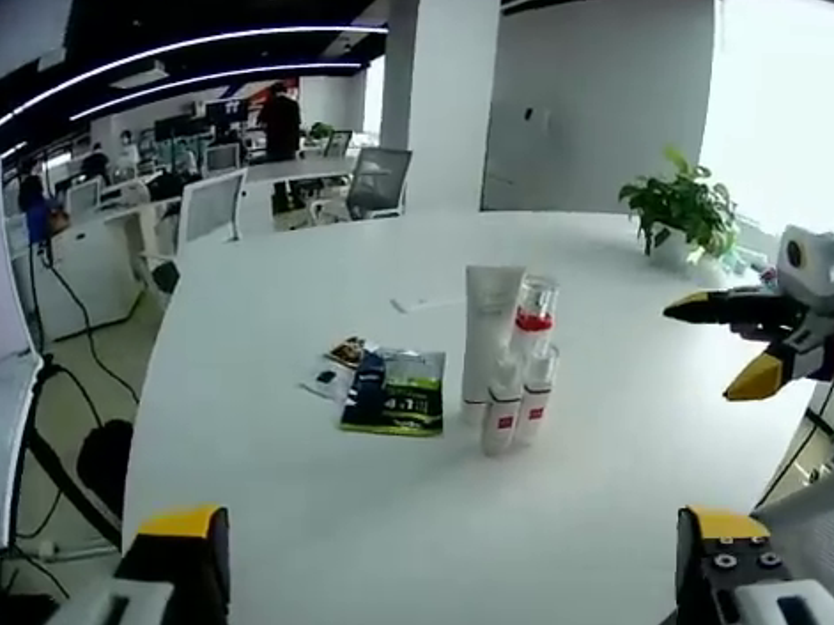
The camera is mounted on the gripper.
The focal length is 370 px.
Query: Quick check: width of the green sachet located at (397,393)? Roughly is fine.
Result: roughly 12 centimeters
Query: So how far away from us is the white round table located at (328,576) in this picture? Roughly is fine.
Result: About 26 centimeters from the camera.
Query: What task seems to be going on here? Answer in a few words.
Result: Robotic sorting or picking of tabletop items
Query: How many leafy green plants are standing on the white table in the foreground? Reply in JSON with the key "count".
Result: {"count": 1}
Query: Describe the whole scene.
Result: A white table in an open-plan office holds a cluster of cosmetic-looking bottles and a tube, with a few small packets beside them and a leafy plant toward the back. Robot gripper fingers with yellow tips reach in from the edges of the view. Desks, mesh-backed chairs and people can be seen in the background under strip lights.
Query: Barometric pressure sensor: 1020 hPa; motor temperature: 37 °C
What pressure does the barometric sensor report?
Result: The barometric sensor reports a pressure of 1020 hPa.
